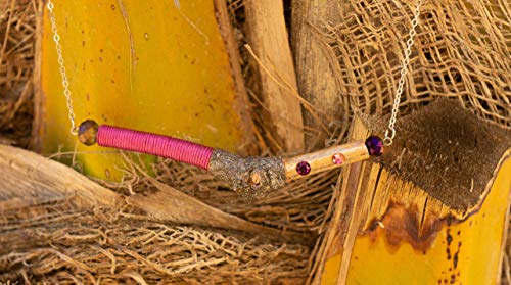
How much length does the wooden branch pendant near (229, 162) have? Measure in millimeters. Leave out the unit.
85
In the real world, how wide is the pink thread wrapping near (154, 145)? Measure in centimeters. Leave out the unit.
0.6
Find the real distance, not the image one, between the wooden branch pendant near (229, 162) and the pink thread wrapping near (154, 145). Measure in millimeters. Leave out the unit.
23
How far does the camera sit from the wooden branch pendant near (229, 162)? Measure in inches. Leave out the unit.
12.3
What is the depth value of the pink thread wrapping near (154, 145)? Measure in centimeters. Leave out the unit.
31.7
